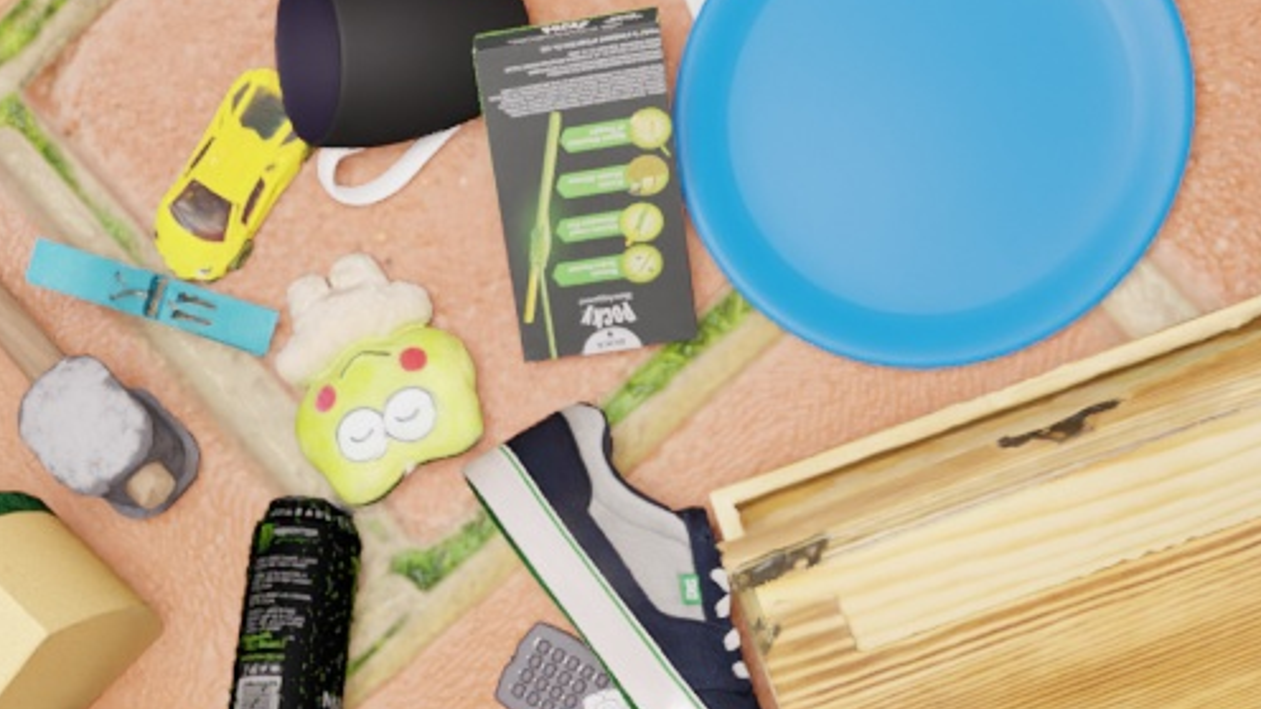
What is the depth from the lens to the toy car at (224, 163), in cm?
110.9
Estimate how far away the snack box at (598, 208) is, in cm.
104.3
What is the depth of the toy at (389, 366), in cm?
109.1
